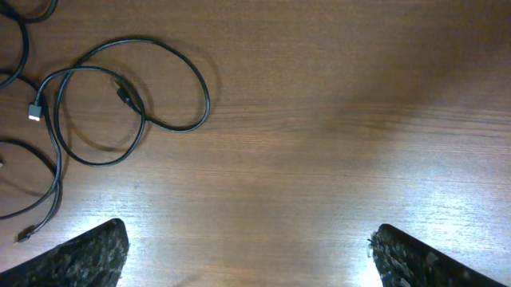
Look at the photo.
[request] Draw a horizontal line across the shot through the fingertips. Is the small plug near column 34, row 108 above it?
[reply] Yes
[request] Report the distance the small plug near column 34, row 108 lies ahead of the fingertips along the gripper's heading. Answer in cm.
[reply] 27.2 cm
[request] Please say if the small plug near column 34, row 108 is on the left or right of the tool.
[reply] Left
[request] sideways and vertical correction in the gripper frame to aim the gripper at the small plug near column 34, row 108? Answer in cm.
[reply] Left by 30.9 cm, then down by 4.0 cm
